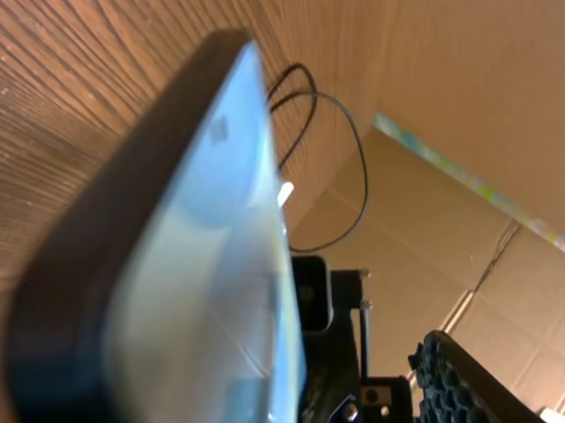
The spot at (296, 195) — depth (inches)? 31.9 inches
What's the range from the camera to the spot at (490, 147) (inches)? 31.0 inches
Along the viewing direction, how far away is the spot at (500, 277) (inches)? 36.7 inches
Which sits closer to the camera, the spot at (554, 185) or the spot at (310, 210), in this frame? The spot at (554, 185)
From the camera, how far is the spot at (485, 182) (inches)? 36.3 inches
